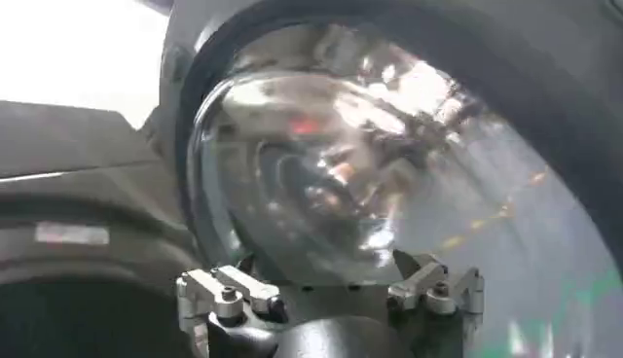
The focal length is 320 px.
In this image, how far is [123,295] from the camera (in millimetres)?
405

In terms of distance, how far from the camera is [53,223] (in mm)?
379

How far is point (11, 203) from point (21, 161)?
0.063 m

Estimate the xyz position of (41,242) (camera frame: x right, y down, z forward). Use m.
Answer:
(-0.309, 0.068, 0.363)

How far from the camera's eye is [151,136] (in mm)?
683

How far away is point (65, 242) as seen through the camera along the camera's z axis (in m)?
0.381

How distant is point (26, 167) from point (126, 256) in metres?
0.157

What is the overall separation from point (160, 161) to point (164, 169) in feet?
0.066

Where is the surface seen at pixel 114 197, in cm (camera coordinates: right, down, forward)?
(-27.8, 2.1, 44.9)

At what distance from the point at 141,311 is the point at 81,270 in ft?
0.290

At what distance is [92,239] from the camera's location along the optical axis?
0.405 meters

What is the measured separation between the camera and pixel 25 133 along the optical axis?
41.6cm

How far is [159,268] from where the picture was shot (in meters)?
0.448

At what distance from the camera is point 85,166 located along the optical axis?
0.448 metres

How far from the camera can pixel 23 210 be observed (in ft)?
1.186

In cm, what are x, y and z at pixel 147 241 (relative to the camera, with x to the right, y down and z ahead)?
(-23.5, 8.3, 45.5)

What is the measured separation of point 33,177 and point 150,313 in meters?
0.219

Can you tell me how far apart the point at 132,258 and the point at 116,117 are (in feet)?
0.944
